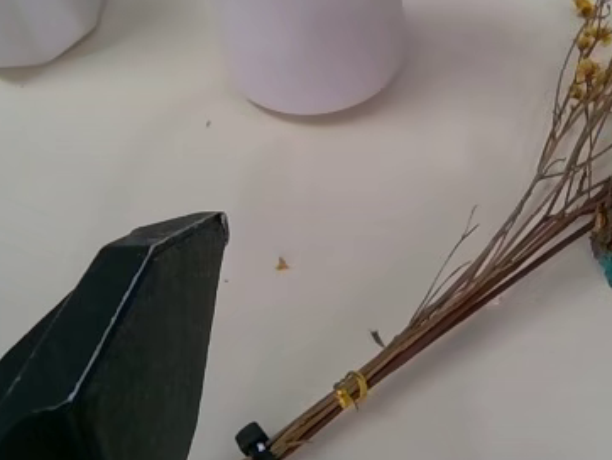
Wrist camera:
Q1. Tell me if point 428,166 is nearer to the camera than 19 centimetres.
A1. No

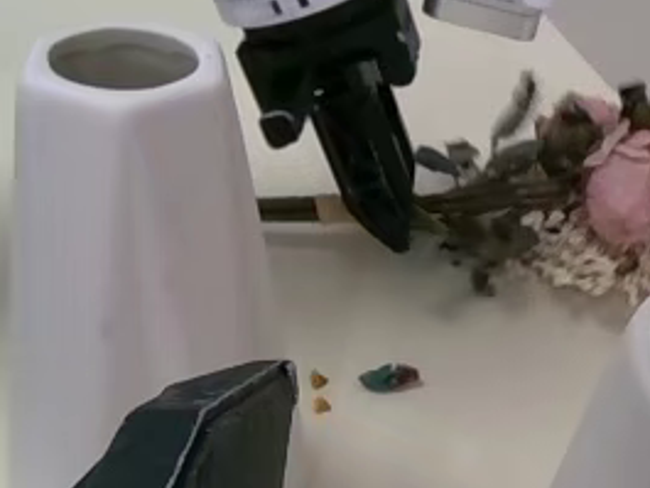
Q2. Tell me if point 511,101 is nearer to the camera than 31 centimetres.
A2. No

